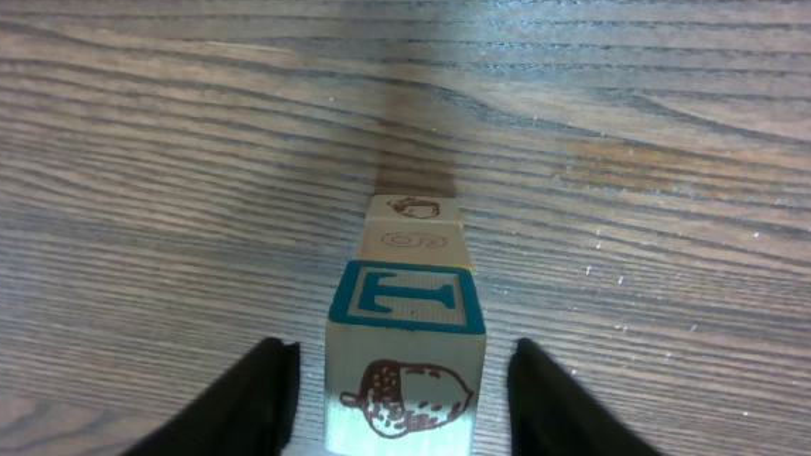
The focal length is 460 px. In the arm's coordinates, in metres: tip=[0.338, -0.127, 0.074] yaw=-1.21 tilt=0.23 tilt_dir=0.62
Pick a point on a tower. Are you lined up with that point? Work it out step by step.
Tower: pixel (403, 300)
Going straight down, the gripper lands at: (382, 365)
Offset right in the picture ≈ 0.004 m
Offset up in the picture ≈ 0.013 m
Picture right, in the arm's axes = (cos(yaw), sin(yaw)) = (cos(-1.21), sin(-1.21)) = (0.353, -0.936)
Picture up, in the arm's axes = (-sin(yaw), cos(yaw)) = (0.936, 0.353)
Move = offset right · picture right + offset up · picture up = 0.004 · (0.353, -0.936) + 0.013 · (0.936, 0.353) = (0.014, 0.001) m
New position = tip + move = (0.338, -0.127) + (0.014, 0.001) = (0.352, -0.126) m
Length of the move = √(0.014² + 0.001²) = 0.014 m
Lined up (within 0.02 m)? 0.014 < 0.02, so yes
